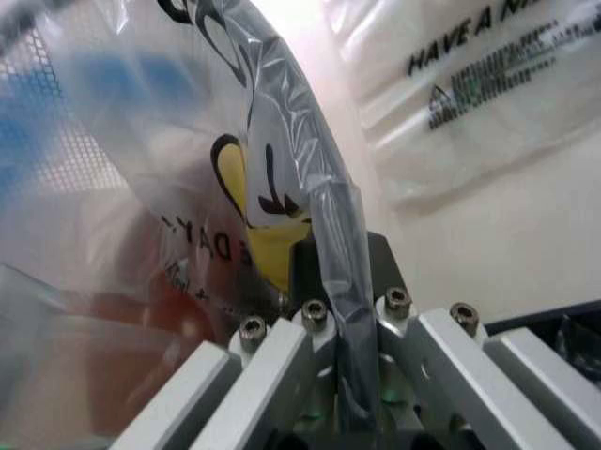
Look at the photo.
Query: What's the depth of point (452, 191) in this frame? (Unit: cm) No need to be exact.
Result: 36
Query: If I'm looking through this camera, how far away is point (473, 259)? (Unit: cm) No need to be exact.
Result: 39
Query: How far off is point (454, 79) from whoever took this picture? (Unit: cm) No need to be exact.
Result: 31
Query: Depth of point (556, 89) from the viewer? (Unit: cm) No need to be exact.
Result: 29
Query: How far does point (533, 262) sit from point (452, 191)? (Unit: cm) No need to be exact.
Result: 12
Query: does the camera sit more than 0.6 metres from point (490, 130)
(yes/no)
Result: No.
